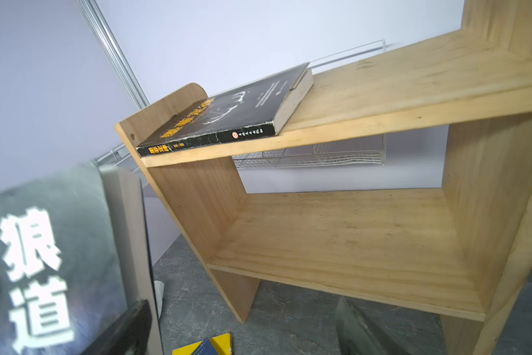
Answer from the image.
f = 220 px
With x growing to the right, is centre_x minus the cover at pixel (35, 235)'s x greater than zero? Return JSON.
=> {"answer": "yes"}
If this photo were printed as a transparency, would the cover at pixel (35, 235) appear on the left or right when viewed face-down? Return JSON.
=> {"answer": "right"}
